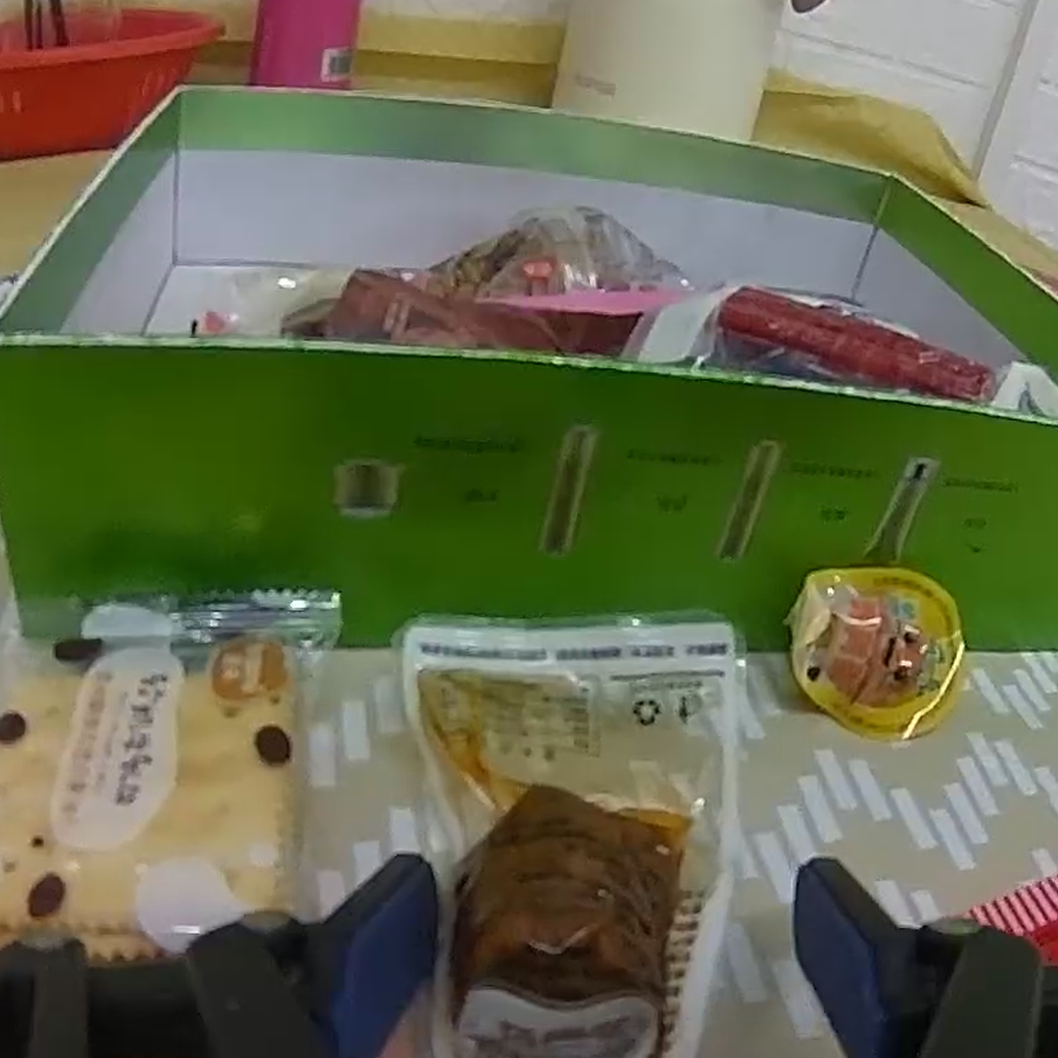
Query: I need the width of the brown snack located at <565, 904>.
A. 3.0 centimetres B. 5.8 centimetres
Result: A. 3.0 centimetres
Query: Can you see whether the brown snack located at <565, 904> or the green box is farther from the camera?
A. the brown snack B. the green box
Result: B. the green box
